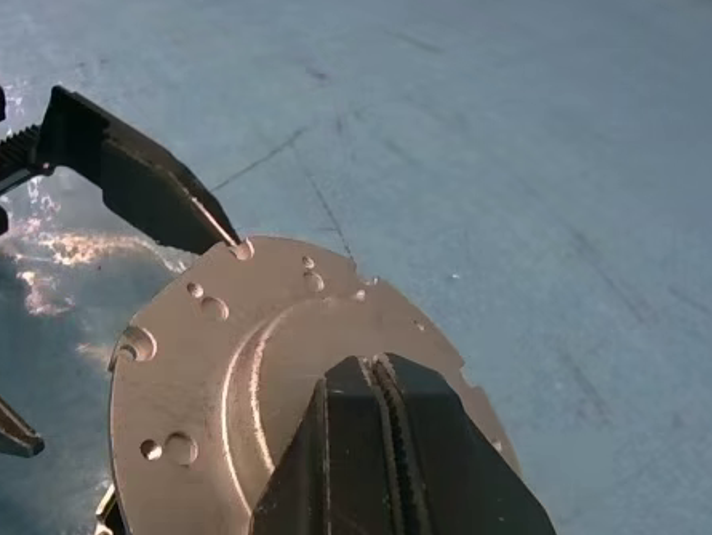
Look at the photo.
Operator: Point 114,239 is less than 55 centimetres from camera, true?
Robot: yep
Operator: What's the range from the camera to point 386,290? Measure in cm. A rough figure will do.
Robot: Its depth is about 13 centimetres.
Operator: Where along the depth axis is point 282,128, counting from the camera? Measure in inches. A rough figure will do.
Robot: Approximately 11 inches.
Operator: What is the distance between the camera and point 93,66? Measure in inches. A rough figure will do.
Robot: I'd estimate 12 inches.
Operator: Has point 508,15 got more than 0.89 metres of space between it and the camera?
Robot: nope
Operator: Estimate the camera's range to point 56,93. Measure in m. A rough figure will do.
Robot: That's 0.18 metres.
